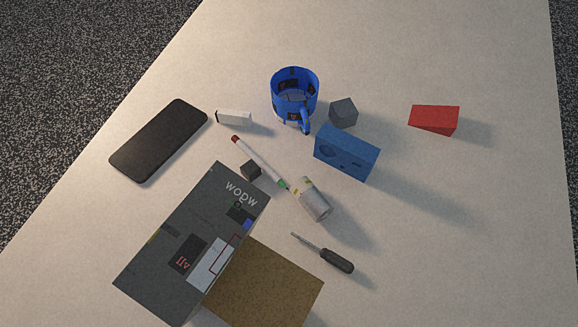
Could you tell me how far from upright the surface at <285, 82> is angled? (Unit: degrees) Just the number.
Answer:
3
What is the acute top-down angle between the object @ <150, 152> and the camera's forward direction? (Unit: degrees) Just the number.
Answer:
33
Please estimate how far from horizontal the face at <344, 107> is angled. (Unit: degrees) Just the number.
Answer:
0
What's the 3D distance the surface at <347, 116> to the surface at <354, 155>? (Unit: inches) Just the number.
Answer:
3.6
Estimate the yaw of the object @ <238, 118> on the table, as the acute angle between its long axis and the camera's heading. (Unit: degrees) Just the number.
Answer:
81
